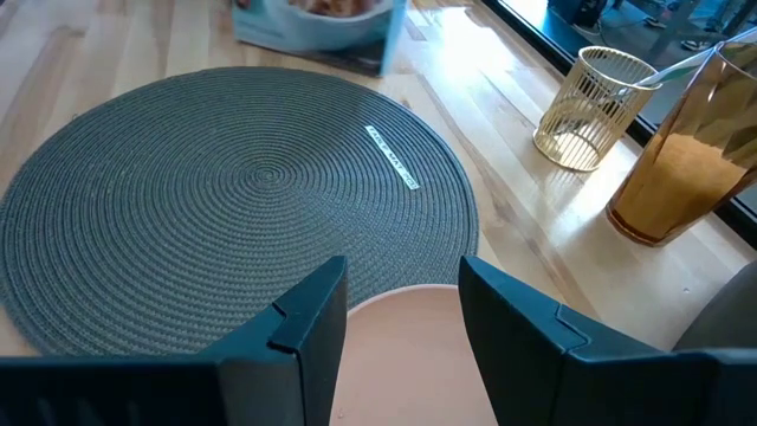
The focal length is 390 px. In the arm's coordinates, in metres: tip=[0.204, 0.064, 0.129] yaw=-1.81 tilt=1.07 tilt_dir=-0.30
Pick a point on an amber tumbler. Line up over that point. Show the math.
Amber tumbler: at (692, 170)
Where the gripper would land: (367, 411)
Gap right in the picture ~ 0.241 m
Gap up in the picture ~ 0.157 m
Picture right, in the arm's axes = (cos(yaw), sin(yaw)) = (cos(-1.81), sin(-1.81)) = (-0.237, -0.972)
Picture up, in the arm's axes = (-sin(yaw), cos(yaw)) = (0.972, -0.237)
Move = gap right * picture right + gap up * picture up = 0.241 * (-0.237, -0.972) + 0.157 * (0.972, -0.237) = (0.095, -0.271) m
Goal = tip + move = (0.204, 0.064) + (0.095, -0.271) = (0.299, -0.207) m
Length of the move = sqrt(0.095**2 + (-0.271)**2) = 0.287 m
Lined up already (within 0.02 m)? 0.287 >= 0.02, so no
